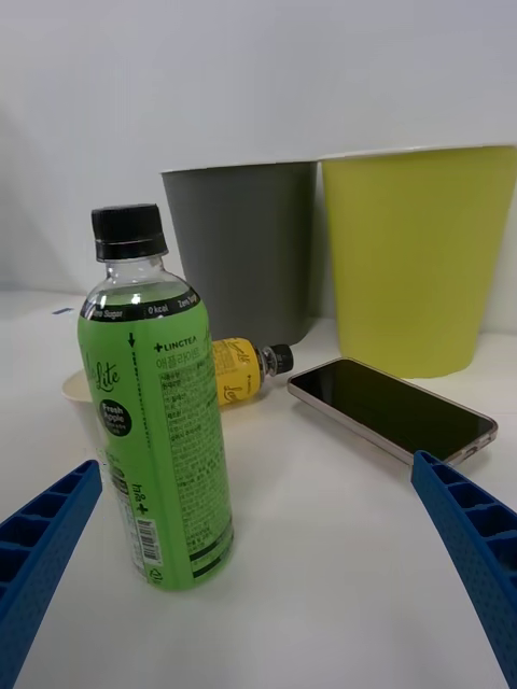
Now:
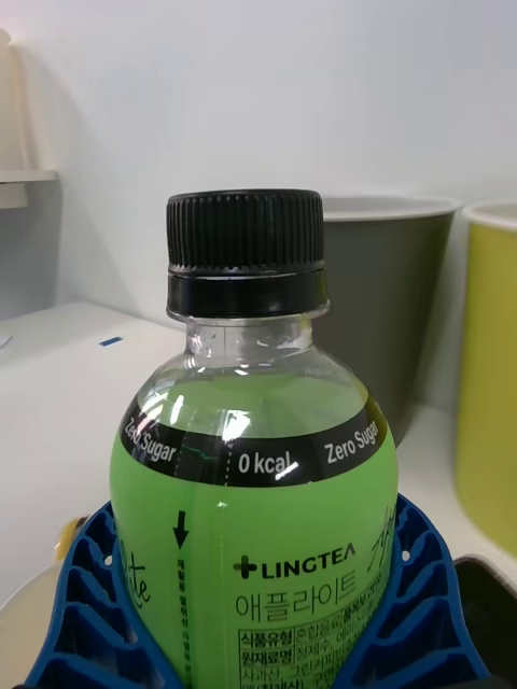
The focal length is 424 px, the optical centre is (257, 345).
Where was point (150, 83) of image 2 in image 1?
[80, 85]
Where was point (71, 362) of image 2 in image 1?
[27, 326]
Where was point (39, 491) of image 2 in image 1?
[35, 393]
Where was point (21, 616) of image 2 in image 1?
[76, 388]
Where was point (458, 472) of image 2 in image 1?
[339, 332]
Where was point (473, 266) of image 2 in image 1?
[326, 186]
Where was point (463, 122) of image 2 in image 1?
[318, 108]
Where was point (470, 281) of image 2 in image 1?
[326, 197]
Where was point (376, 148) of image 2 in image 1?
[265, 128]
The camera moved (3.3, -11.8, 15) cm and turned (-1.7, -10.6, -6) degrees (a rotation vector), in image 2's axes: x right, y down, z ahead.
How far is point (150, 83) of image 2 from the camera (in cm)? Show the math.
Same point in image 1: (80, 85)
Lens distortion: small
With the camera's turn undone = (80, 85) rotated by (1.7, 10.6, 6) degrees = (191, 69)
Parallax in x = 191 - 150 = 41 px
Pixels from centre = 191 - 257 = -66 px
Depth = (focal length * move right - pixels from centre * move ahead) / parallax = (424 * 3.3 - (-66) * 15) / 41 = (1399.2 - (-990)) / 41 = 2389.2 / 41 = 58.3 cm
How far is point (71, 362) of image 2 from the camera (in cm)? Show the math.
Same point in image 1: (27, 326)
Lens distortion: small
With the camera's turn undone = (27, 326) rotated by (1.7, 10.6, 6) degrees = (123, 297)
Parallax in y = 297 - 362 = -65 px
Pixels from centre = 297 - 345 = -48 px
Depth = (focal length * move down - pixels from centre * move ahead) / parallax = (424 * (-11.8) - (-48) * 15) / (-65) = (-5003.2 - (-720)) / (-65) = -4283.2 / (-65) = 65.9 cm
